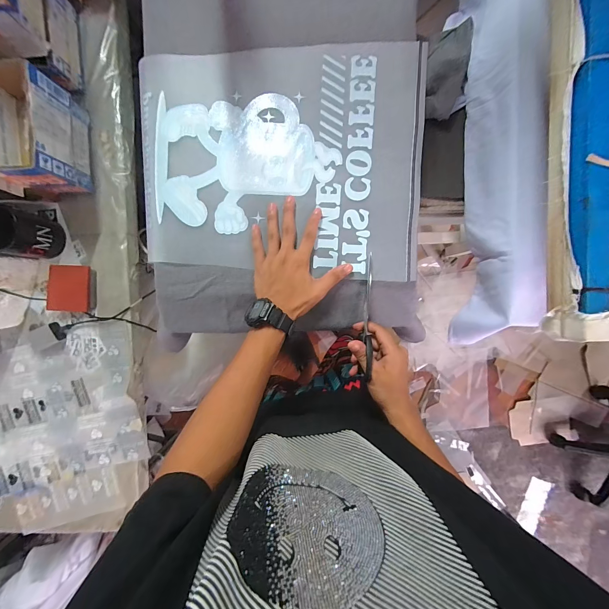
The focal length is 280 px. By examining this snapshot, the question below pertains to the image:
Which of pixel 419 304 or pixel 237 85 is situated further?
pixel 419 304

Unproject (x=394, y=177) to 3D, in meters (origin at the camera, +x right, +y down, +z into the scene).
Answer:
(0.135, -0.189, 0.425)

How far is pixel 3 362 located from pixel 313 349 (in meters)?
0.959

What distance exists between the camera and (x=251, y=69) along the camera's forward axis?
422mm

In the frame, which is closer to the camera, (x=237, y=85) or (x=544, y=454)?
(x=237, y=85)

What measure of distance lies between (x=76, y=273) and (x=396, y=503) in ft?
2.179

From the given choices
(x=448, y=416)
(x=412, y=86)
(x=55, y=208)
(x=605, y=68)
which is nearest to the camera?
(x=605, y=68)

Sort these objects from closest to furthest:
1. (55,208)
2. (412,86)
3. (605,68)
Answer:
(605,68) < (412,86) < (55,208)

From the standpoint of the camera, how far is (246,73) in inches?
16.60

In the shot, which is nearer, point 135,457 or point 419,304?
point 135,457

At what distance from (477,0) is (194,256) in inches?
25.43

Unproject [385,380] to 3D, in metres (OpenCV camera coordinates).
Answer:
(0.111, 0.105, 0.392)

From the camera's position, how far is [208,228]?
1.424 ft

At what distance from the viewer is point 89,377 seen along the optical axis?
0.584 metres

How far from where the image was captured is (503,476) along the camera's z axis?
4.393 feet

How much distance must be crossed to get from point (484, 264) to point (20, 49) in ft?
2.794

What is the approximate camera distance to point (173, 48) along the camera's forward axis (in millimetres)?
424

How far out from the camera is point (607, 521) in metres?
1.354

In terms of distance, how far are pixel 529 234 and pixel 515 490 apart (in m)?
1.485

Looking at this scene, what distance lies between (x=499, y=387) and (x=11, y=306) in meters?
1.711

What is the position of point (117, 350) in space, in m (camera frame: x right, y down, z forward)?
(-0.380, 0.094, 0.579)

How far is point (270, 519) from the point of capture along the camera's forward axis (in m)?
0.236

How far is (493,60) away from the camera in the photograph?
0.447 metres
